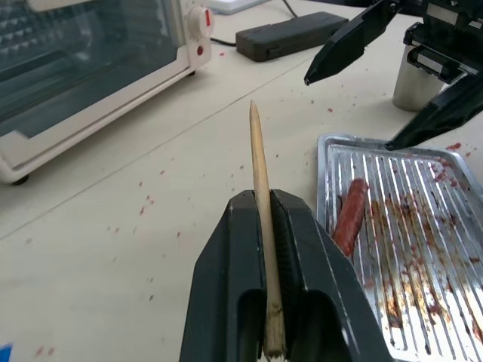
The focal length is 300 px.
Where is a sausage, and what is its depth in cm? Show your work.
Location: (349, 214)
Opposite edges: (339, 212), (362, 220)
Apparent span = √((362 - 339)² + (220 - 212)²) = 24 px
True span ≈ 1.8 cm
Depth = focal length · true span / apparent span = 300 · 1.8 / 24 = 22.5 cm
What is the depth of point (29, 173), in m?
0.319
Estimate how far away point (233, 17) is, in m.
0.658
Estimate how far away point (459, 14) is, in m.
0.184
